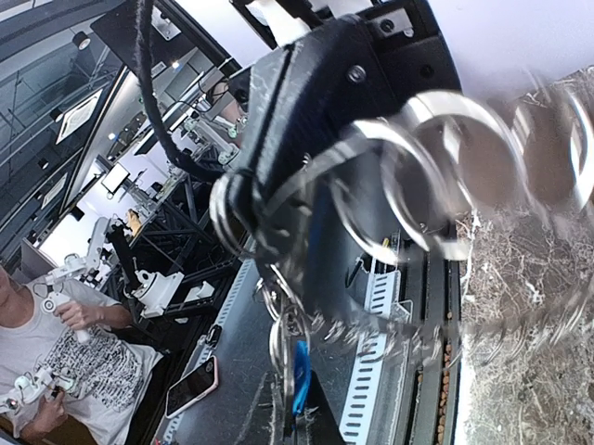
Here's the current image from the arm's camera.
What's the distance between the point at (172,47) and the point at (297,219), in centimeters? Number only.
81.0
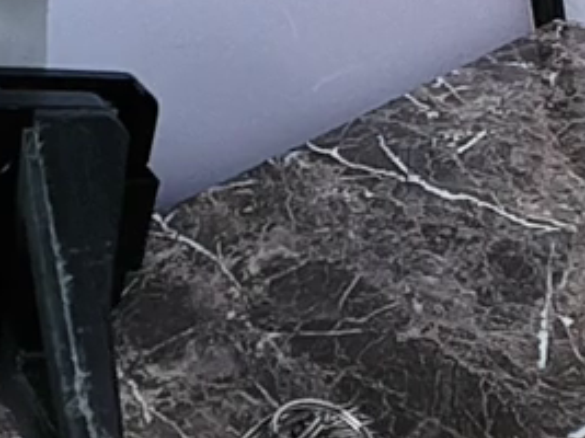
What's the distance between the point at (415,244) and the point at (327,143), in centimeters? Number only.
19.6
